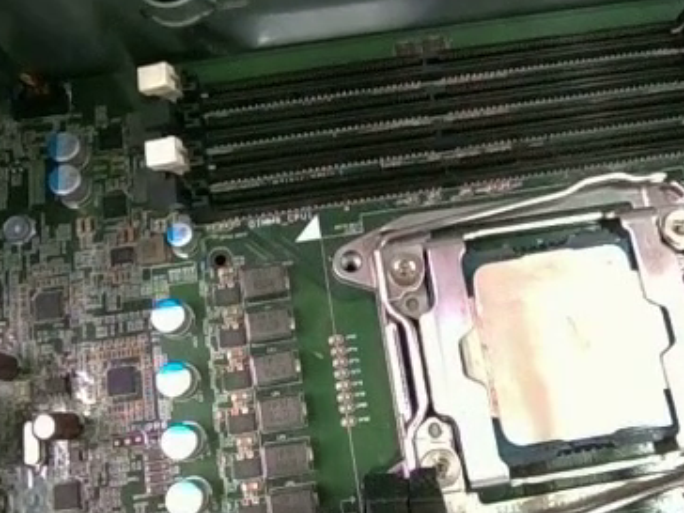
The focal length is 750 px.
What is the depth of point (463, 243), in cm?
18.2
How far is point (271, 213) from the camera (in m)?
0.19
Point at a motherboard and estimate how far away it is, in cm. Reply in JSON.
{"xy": [198, 284], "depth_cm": 18.5}
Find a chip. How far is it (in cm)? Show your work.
Pixel: (264, 282)
Edges: (241, 282), (288, 282)
Size in pixels = 288 - 241 = 47 px
Real size: about 1.1 cm
Depth = focal length * real size / size in pixels = 750 * 1.1 / 47 = 17.6 cm
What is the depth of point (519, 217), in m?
0.19
